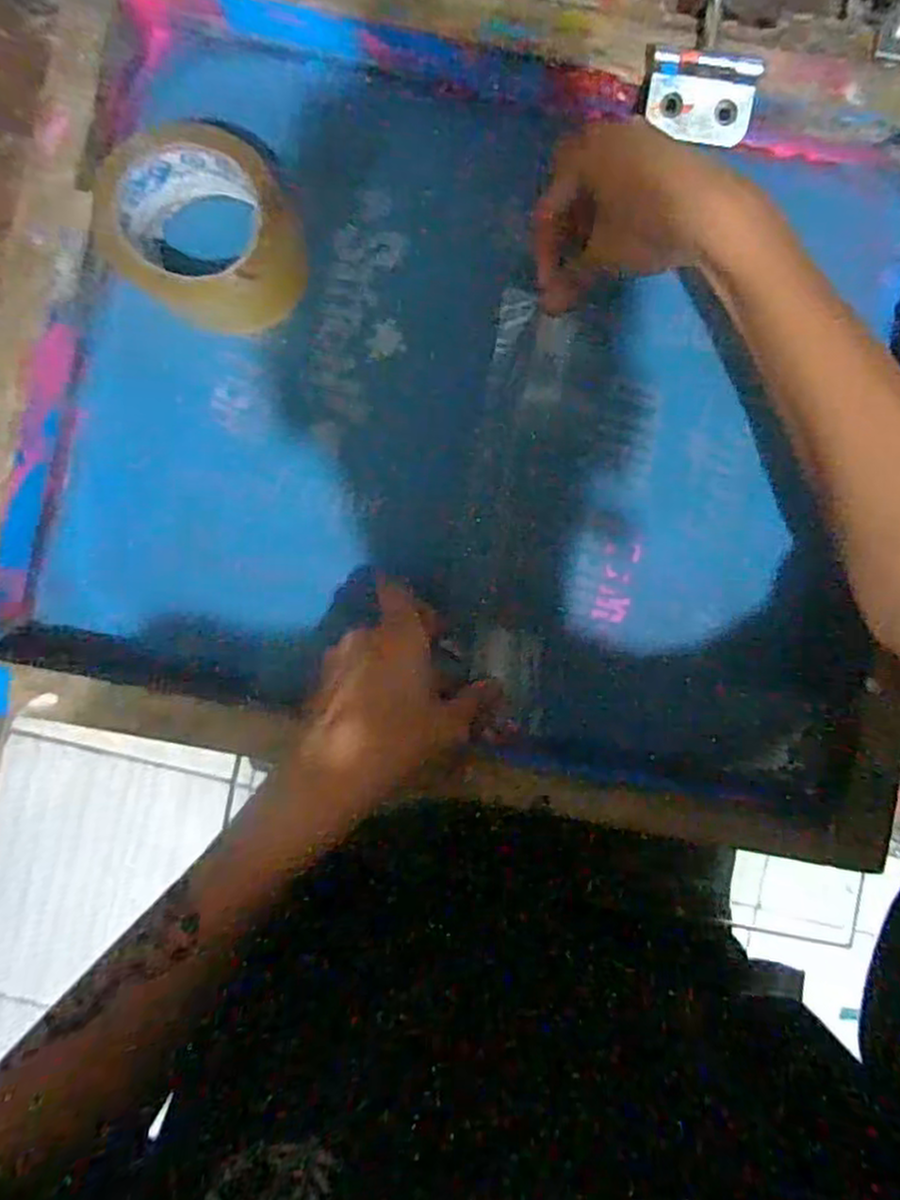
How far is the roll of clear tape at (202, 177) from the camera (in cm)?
41.7
